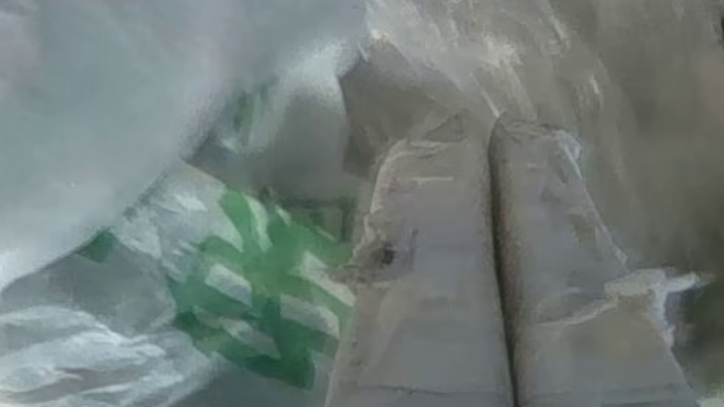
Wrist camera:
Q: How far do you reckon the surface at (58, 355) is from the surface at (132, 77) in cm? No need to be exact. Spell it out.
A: Four centimetres
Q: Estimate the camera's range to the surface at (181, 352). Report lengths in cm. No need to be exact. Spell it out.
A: Fifteen centimetres
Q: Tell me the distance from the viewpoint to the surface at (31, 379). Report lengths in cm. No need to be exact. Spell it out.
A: Fourteen centimetres
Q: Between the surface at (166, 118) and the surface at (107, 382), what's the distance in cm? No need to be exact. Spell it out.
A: Four centimetres
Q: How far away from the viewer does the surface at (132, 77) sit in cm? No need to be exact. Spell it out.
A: Thirteen centimetres
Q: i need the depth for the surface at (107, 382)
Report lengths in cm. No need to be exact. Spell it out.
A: Fourteen centimetres
